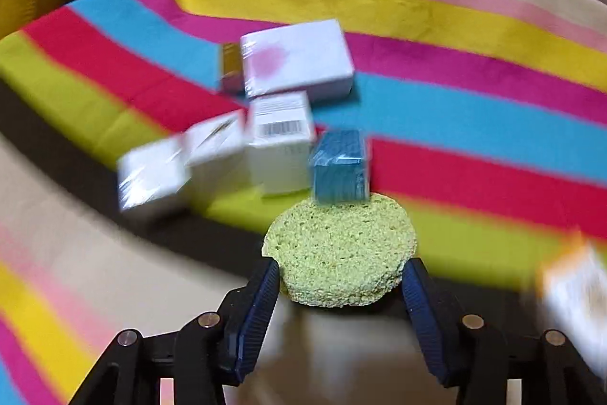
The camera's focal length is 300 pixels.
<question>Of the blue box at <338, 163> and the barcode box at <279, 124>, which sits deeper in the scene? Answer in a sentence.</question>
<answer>Out of the blue box at <338, 163> and the barcode box at <279, 124>, the one further from the camera is the barcode box.</answer>
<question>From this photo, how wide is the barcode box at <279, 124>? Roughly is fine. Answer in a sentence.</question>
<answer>The barcode box at <279, 124> is approximately 39 mm in width.</answer>
